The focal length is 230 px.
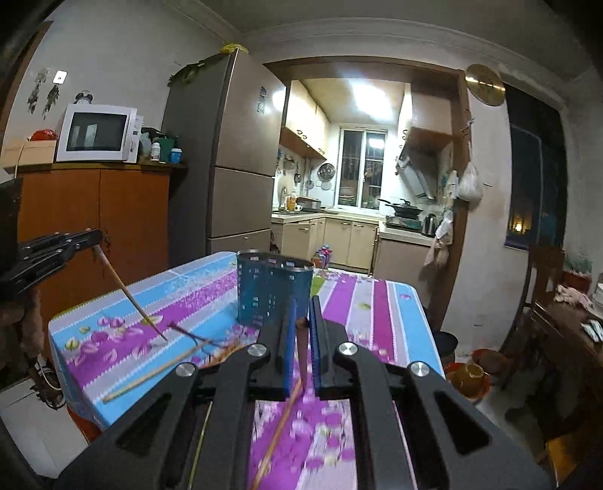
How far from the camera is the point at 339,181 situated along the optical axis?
3674 millimetres

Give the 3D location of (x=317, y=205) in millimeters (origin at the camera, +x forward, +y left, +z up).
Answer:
(3241, -206, 620)

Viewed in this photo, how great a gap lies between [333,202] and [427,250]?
2.262 metres

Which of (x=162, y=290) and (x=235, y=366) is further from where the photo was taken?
(x=162, y=290)

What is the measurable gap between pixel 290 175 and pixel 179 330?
10.027ft

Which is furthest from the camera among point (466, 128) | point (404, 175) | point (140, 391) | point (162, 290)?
point (404, 175)

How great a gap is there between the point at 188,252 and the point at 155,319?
0.820 metres

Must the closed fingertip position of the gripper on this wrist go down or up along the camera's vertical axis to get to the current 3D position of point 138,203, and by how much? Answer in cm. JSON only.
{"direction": "up", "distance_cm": 24.9}

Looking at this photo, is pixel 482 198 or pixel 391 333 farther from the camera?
pixel 482 198

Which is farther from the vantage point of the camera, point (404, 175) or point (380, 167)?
point (380, 167)

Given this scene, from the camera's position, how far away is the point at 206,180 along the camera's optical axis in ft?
3.357

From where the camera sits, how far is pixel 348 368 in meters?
0.072

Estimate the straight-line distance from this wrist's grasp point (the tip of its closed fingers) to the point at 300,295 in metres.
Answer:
0.274

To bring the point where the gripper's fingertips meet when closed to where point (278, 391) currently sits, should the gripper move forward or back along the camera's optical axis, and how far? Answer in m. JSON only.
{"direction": "back", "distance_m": 0.065}

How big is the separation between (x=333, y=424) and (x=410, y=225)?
2.185 meters

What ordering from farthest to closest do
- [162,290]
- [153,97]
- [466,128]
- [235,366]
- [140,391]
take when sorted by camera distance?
[466,128] → [153,97] → [162,290] → [140,391] → [235,366]

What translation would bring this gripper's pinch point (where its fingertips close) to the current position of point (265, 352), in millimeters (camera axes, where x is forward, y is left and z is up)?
(-52, 15, -1)

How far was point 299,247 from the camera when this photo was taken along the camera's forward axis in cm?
220.0

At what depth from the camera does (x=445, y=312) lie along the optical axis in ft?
4.440

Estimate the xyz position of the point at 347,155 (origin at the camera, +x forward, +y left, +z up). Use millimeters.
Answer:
(3553, -744, 1542)

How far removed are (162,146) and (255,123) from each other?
533mm

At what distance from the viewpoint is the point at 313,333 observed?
89mm

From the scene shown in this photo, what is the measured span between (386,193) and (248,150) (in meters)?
2.746

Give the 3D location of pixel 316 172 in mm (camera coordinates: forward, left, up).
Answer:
(3627, -225, 1259)

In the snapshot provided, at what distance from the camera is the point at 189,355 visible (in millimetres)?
319

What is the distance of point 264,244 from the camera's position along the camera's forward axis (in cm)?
149.4

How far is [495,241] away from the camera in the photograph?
3.830 ft
